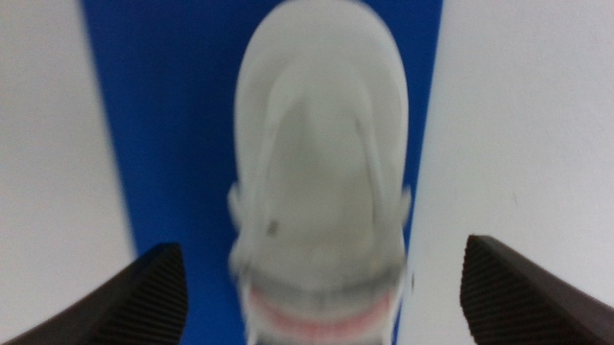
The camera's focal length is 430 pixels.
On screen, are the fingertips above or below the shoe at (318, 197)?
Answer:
below
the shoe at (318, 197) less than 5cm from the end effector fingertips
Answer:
yep
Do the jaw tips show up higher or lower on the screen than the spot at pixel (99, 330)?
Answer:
higher
